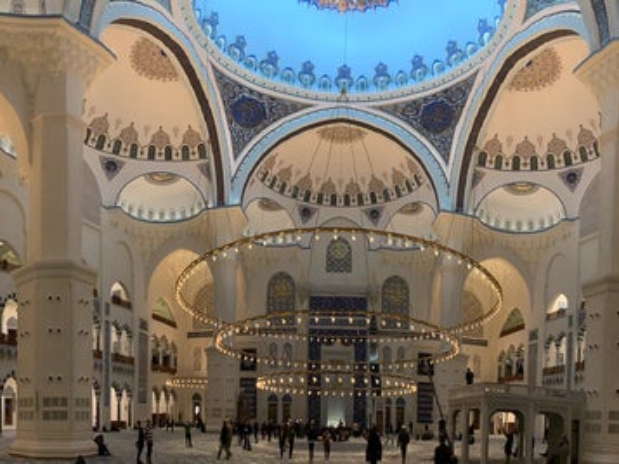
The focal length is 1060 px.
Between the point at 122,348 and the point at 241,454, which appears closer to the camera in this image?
the point at 241,454

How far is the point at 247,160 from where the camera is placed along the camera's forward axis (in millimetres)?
36210

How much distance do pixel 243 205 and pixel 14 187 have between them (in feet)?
30.7

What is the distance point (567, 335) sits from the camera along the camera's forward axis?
3442 cm

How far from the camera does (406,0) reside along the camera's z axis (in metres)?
36.9

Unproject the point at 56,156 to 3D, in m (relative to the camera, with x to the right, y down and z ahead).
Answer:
(-4.72, -1.41, 20.18)

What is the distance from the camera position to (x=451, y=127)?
35380mm

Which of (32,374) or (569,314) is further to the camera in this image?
(569,314)

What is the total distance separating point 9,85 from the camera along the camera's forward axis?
66.8 ft

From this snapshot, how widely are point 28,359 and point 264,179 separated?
22.3 meters

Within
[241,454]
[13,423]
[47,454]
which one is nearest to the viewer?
[47,454]

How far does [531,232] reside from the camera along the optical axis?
38104 millimetres

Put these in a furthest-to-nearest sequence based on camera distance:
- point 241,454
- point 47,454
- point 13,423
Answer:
1. point 13,423
2. point 241,454
3. point 47,454

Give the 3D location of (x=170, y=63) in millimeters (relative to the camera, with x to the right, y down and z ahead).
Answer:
(-4369, -5342, 33930)

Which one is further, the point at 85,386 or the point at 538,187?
the point at 538,187

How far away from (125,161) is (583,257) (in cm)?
1530

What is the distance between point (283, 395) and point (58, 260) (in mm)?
23888

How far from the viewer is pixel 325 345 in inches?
1663

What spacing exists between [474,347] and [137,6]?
70.3 feet

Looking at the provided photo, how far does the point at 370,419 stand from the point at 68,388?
2410 centimetres

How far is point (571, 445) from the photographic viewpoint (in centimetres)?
2003

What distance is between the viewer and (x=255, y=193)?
41.1 meters

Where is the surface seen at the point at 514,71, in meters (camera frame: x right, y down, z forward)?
(6.24, -4.90, 32.20)
